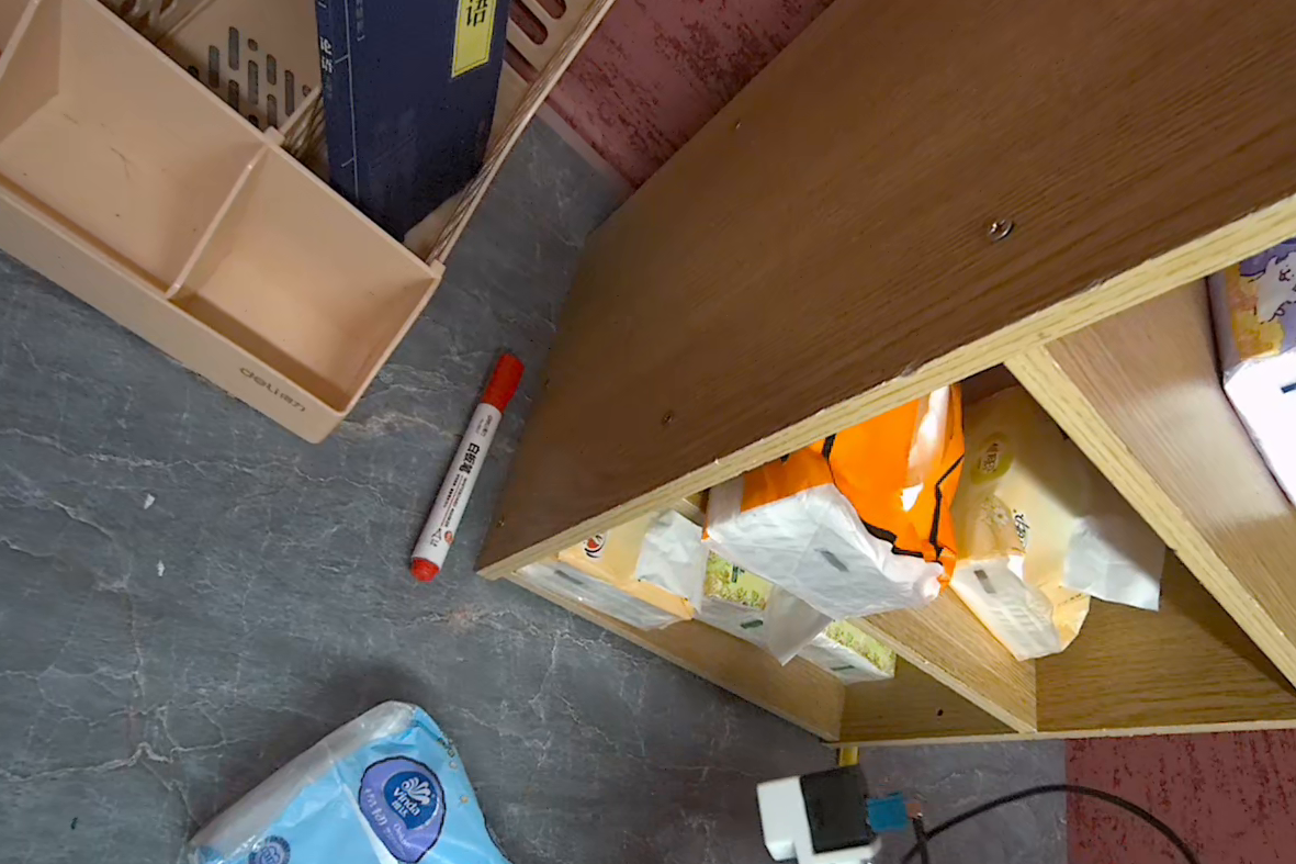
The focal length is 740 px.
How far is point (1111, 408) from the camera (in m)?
0.224
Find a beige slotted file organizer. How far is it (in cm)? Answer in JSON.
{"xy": [94, 109], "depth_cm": 31.9}
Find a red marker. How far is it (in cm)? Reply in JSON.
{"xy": [453, 497], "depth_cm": 41.3}
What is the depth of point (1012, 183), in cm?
21.8
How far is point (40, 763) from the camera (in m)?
0.289
